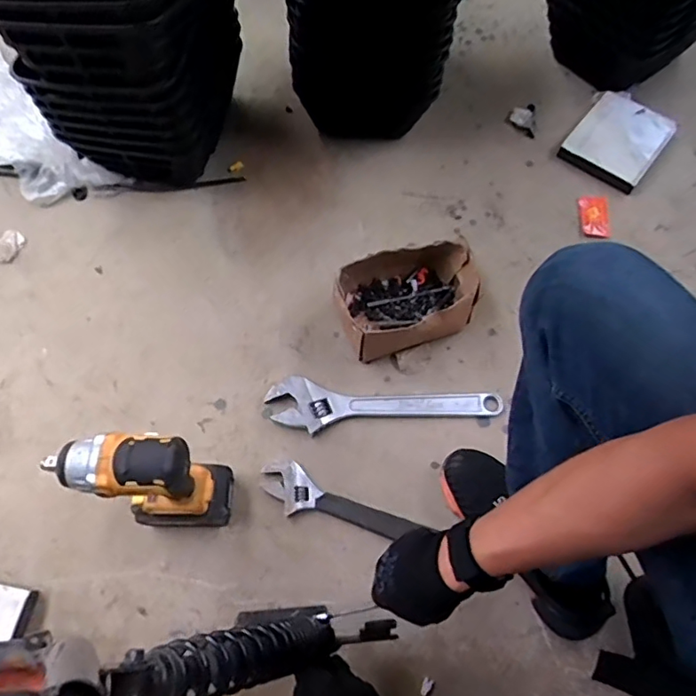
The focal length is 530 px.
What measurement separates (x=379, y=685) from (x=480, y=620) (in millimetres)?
155

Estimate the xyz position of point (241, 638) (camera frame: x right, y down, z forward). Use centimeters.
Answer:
(-9.0, 24.6, 44.8)

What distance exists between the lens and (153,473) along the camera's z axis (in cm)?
52.0

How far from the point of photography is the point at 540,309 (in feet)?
1.489

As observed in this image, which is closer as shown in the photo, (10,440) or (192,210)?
(10,440)

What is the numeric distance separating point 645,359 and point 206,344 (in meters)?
0.645

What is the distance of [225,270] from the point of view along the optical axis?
2.995 ft

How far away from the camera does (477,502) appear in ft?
2.309

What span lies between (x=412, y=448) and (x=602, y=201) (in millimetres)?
604

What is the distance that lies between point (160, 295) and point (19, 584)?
461 mm

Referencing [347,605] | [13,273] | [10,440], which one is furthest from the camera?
[13,273]

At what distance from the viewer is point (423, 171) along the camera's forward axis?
100.8cm

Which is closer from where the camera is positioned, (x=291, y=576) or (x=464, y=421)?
(x=291, y=576)

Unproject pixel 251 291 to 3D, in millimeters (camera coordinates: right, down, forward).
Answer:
(-164, -96, 900)

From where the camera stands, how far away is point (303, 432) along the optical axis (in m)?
0.794

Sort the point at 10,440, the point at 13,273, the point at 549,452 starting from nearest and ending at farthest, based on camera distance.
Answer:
the point at 549,452 → the point at 10,440 → the point at 13,273

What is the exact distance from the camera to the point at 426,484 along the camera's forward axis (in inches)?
30.46

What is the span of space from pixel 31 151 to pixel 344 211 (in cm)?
57.1

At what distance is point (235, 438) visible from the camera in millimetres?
796

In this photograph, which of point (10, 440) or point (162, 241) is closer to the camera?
point (10, 440)

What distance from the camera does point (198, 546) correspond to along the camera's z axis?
2.421 feet

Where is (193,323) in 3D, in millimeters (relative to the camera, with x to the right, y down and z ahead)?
(-256, -40, 876)

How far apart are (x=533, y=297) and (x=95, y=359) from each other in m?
0.689
